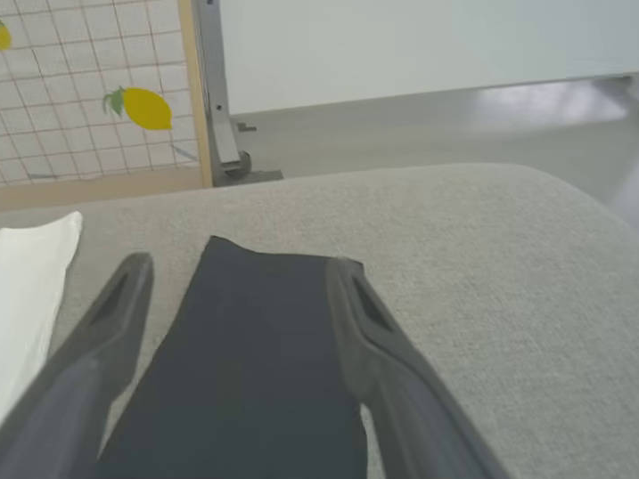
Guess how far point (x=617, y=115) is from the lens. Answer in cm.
113.7
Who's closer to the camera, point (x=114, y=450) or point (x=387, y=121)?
point (x=114, y=450)
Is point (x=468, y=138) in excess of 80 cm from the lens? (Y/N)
Y.
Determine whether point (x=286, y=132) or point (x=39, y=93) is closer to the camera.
point (x=39, y=93)
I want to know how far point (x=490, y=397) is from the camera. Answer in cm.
23.0
